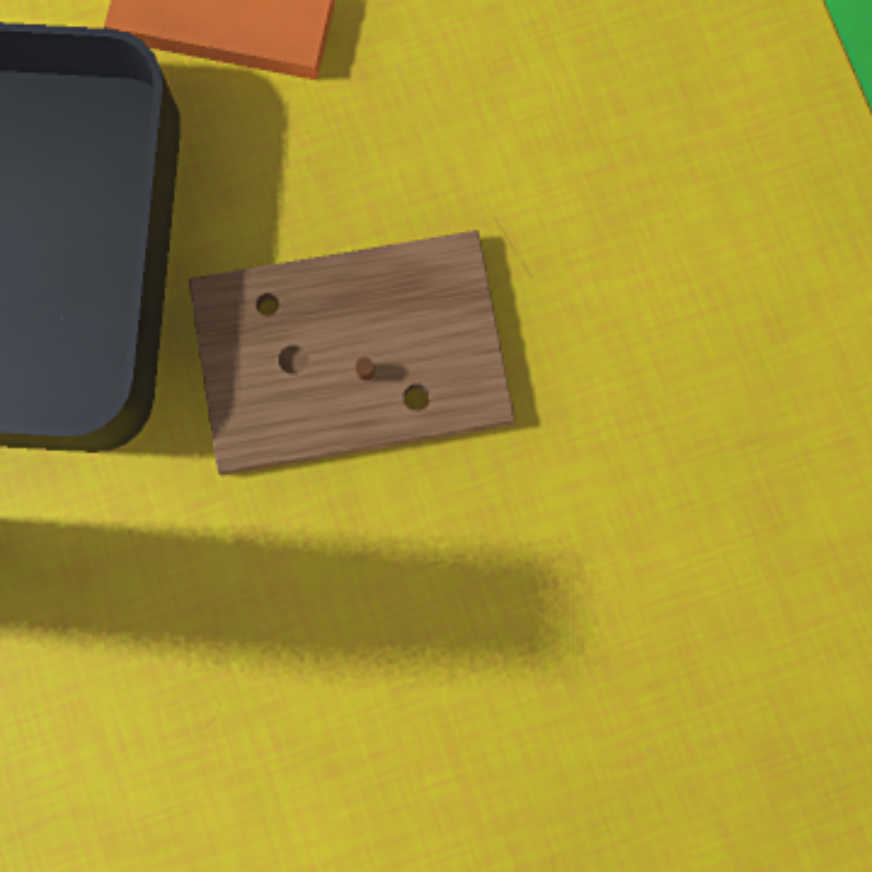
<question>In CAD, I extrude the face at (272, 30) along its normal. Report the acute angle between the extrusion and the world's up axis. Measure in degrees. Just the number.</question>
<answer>0</answer>
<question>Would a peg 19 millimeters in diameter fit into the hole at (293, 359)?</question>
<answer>no</answer>
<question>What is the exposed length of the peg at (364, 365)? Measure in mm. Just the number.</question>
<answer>10</answer>
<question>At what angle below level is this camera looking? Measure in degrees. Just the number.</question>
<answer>80</answer>
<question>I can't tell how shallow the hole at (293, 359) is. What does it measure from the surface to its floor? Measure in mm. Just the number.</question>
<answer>5</answer>
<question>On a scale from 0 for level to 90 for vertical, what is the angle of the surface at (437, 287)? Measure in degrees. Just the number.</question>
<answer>0</answer>
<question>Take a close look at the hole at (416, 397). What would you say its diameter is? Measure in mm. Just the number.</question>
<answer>10</answer>
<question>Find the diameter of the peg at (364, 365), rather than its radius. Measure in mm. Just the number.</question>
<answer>6</answer>
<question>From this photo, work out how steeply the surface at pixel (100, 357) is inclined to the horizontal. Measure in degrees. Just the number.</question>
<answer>0</answer>
